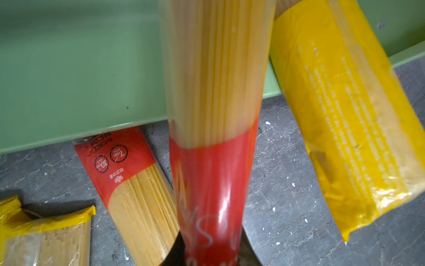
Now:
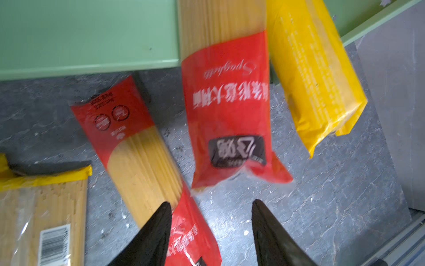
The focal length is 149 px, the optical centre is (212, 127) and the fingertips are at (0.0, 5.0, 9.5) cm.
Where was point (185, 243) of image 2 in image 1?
out of view
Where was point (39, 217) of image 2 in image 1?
[43, 264]
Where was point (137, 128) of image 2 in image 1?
[135, 170]
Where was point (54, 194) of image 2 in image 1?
[57, 240]
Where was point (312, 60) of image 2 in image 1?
[349, 109]
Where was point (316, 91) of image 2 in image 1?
[355, 157]
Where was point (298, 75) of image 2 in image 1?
[326, 130]
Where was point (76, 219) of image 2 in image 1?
[79, 264]
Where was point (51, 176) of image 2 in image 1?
[55, 220]
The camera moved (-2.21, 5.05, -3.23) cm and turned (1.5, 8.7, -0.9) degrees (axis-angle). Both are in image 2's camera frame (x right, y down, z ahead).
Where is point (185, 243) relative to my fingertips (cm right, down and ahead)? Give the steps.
Match in image 1: out of view, so can't triangulate
Estimated depth ≈ 19.1 cm
Right of the camera ≈ -3.4 cm
Down from the camera ≈ 13.9 cm
From the fingertips = (right, down, depth) - fingertips = (-3.4, 13.9, 19.1) - (0.0, 5.0, 9.5) = (-3.4, 8.9, 9.6) cm
Would the fingertips close on that exact spot? no
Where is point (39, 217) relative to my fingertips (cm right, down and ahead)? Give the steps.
Match in image 1: (43, 264)
Lens distortion: small
With the camera's turn undone = (43, 264) rotated by (-1.5, -8.7, 0.9) degrees = (-30, 301)
Shift in y = 301 - 217 = 84 px
Pixels from centre = 301 - 127 = 174 px
Depth = (focal length * move down - pixels from centre * move ahead) / shift = (149 * 5.05 - 174 * (-3.23)) / 84 = (752.45 - (-562.02)) / 84 = 1314.47 / 84 = 15.6 cm
Right of the camera ≈ -18.2 cm
Down from the camera ≈ 8.9 cm
From the fingertips = (right, down, depth) - fingertips = (-18.2, 8.9, 15.6) - (0.0, 5.0, 9.5) = (-18.2, 3.9, 6.1) cm
Would the fingertips close on that exact spot? no
